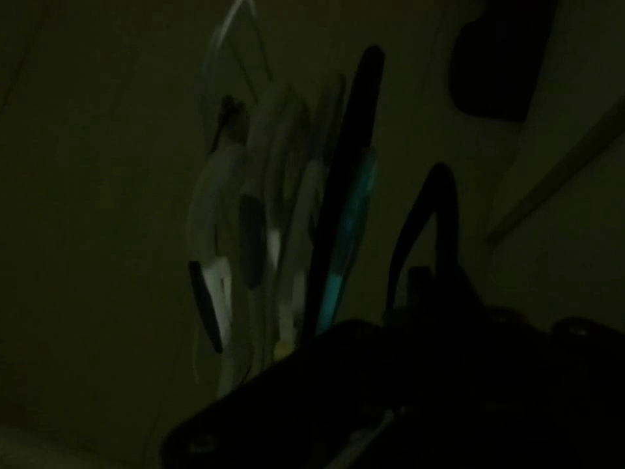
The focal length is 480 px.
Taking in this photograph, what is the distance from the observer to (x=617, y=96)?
0.921 ft

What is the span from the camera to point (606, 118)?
0.30 m

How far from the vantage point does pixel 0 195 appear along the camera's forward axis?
0.83m

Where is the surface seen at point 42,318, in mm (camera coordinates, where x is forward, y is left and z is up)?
(781, 417, -131)

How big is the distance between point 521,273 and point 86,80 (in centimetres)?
76.2

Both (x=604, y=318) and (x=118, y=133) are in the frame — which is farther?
(x=118, y=133)

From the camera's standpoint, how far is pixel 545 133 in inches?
18.46

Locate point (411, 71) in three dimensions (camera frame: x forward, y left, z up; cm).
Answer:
(75.4, -15.8, 26.0)

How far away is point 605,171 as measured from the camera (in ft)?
1.05

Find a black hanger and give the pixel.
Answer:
(444,208)

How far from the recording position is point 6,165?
32.93 inches

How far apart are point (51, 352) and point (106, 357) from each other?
0.09 m

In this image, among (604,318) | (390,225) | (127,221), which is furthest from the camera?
(127,221)

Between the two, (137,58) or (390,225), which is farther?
(137,58)

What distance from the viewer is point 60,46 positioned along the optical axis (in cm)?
86.4

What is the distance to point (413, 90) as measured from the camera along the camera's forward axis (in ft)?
2.45

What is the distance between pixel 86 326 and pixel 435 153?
1.970 feet

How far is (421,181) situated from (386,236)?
10.1 centimetres
